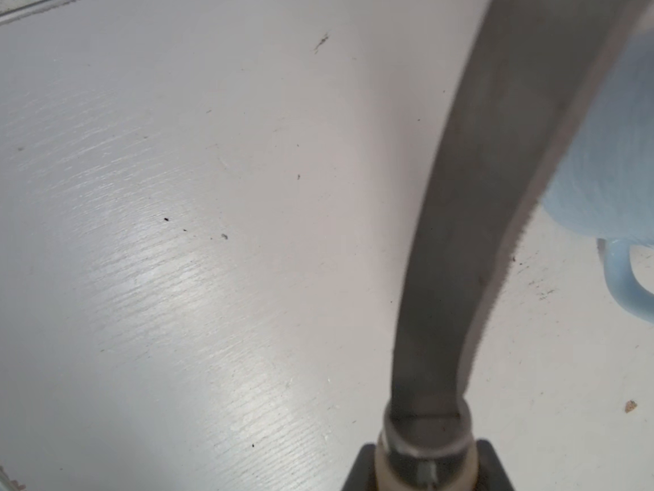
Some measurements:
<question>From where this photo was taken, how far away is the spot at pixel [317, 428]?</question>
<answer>23.6 centimeters</answer>
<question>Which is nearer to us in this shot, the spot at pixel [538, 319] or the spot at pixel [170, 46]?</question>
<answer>The spot at pixel [170, 46]</answer>
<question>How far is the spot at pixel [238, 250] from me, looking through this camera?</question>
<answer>21.4 centimeters</answer>
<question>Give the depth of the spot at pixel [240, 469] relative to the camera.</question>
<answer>23.7 centimeters</answer>
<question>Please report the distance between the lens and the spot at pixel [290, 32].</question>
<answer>19.3 centimeters</answer>
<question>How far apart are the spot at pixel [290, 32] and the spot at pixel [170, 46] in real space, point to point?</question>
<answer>5.5 centimeters</answer>
